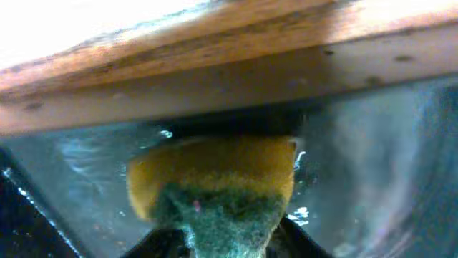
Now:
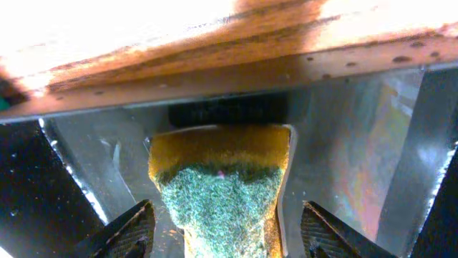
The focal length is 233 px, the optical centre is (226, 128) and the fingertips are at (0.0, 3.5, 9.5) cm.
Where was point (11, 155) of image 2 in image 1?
out of view
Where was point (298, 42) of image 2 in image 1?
[309, 32]
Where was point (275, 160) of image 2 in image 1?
[277, 185]
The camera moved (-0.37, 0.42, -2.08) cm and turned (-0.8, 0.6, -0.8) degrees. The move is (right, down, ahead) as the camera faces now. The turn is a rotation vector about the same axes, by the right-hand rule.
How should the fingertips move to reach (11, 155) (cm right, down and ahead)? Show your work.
Same point in image 1: out of view, so can't triangulate
Depth ≈ 9.0 cm
Right of the camera = (x - centre x) * depth / focal length = (11 - 226) * 9.0 / 233 = -8.3 cm
Down from the camera = (y - centre y) * depth / focal length = (155 - 128) * 9.0 / 233 = 1.0 cm
Offset = (right, down, depth) - fingertips = (-8.3, 1.0, 9.0) - (0.0, 3.5, 9.5) = (-8.3, -2.5, -0.5) cm
Between the fingers? no
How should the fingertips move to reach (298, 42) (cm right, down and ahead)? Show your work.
Same point in image 1: (309, 32)
Lens distortion: small
With the camera's turn undone = (309, 32) rotated by (0.8, -0.6, 0.8) degrees = (308, 30)
Parallax in y = 30 - 42 = -12 px
Pixels from centre = 30 - 128 = -98 px
Depth = (focal length * move down - pixels from centre * move ahead) / parallax = (233 * 0.42 - (-98) * (-2.08)) / (-12) = (97.86 - 203.84) / (-12) = -105.98 / (-12) = 8.8 cm
Right of the camera = (x - centre x) * depth / focal length = (298 - 226) * 8.8 / 233 = 2.7 cm
Down from the camera = (y - centre y) * depth / focal length = (42 - 128) * 8.8 / 233 = -3.2 cm
Offset = (right, down, depth) - fingertips = (2.7, -3.2, 8.8) - (0.0, 3.5, 9.5) = (2.7, -6.7, -0.7) cm
Between the fingers? no
